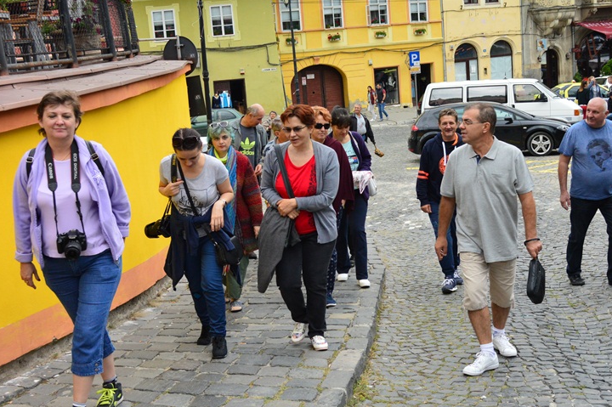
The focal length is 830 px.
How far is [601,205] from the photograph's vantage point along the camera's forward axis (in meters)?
7.69

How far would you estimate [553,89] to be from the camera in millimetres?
31779

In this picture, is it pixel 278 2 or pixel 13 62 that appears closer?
pixel 13 62

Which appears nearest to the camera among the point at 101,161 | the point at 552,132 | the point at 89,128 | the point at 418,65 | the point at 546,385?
the point at 101,161

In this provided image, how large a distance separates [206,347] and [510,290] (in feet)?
7.37

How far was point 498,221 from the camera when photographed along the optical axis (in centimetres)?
553

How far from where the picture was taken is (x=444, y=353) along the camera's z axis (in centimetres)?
636

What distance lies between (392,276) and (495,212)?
3778 millimetres

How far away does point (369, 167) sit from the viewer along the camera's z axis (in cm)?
804

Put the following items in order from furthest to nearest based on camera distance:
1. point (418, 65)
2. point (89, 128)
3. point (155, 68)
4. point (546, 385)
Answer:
point (418, 65) > point (155, 68) > point (89, 128) > point (546, 385)

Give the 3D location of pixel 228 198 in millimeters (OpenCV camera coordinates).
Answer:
(-541, -36, 5763)

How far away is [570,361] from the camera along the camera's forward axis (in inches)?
232

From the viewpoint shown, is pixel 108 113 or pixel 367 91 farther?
pixel 367 91

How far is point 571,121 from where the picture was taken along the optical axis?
22554 millimetres

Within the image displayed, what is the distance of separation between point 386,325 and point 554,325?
142cm

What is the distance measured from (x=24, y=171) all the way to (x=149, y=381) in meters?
1.76

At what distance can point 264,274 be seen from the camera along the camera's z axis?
5788 mm

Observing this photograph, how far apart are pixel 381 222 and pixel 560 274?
4693 mm

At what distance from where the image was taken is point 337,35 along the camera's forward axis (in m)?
42.2

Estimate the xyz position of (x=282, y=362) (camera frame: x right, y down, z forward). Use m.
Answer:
(-0.16, 1.11, 5.80)

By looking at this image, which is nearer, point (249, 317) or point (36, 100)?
point (36, 100)

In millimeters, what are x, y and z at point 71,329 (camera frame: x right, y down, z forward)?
(-1748, 939, 6210)

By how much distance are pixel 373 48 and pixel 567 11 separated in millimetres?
11126
